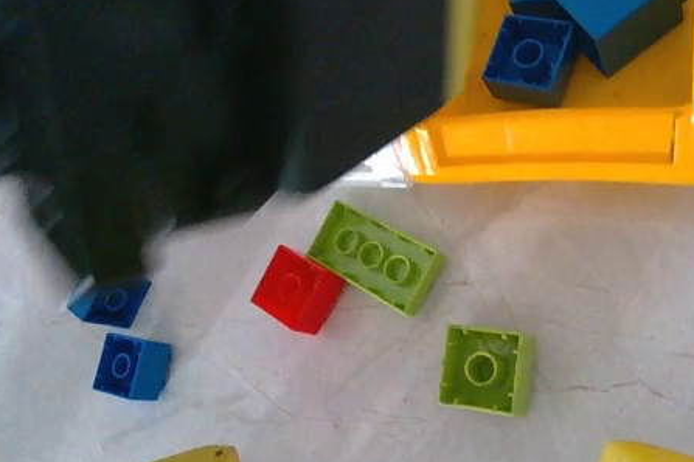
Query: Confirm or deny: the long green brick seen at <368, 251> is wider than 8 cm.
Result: No.
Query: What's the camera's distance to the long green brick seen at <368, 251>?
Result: 0.288 m.
